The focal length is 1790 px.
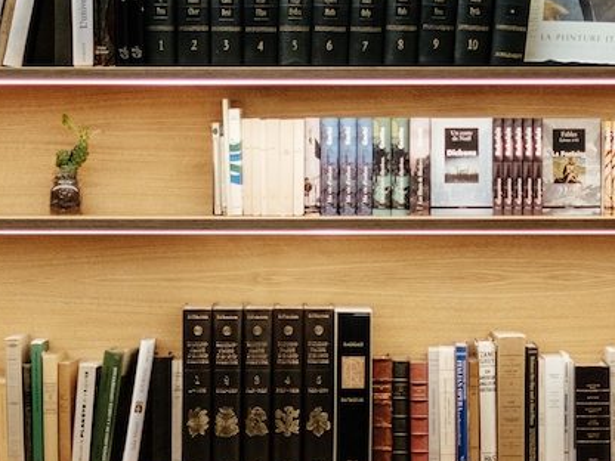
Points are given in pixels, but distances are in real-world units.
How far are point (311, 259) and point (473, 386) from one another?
45 cm

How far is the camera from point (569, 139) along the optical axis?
3.49 metres

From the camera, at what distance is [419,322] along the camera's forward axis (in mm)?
3721

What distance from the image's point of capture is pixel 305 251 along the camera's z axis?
373cm

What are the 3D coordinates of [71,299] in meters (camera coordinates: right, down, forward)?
(-0.49, 0.14, 3.79)

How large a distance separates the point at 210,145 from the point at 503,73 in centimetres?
67

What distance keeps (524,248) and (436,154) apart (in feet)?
1.13

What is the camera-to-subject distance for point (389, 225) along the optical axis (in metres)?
3.48

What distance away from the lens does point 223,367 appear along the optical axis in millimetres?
3551

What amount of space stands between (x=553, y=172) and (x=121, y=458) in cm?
104

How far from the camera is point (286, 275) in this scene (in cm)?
374

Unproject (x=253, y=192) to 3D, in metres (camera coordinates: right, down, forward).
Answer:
(-0.10, -0.07, 3.54)

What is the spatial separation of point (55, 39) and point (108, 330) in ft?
2.07

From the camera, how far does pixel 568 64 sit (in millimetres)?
3467

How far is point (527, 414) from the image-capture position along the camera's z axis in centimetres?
353

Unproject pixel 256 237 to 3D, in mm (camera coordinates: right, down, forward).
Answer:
(-104, 14, 3738)

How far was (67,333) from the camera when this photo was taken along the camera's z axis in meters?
3.79

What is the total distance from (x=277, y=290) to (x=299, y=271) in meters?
0.06
